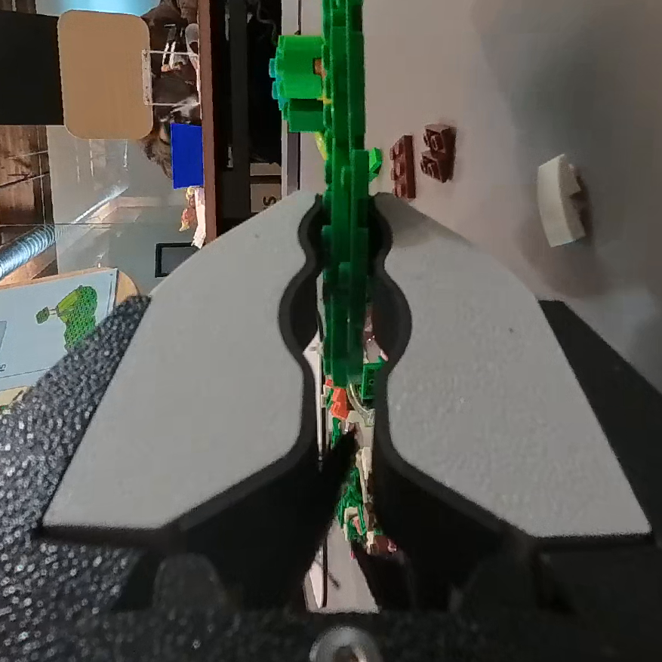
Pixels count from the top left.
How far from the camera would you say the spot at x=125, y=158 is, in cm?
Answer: 368.7
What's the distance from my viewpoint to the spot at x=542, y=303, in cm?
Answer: 9.5
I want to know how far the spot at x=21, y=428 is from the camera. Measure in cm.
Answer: 7.7
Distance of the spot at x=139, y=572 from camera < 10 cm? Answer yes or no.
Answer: Yes
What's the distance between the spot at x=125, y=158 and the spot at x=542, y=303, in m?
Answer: 3.988
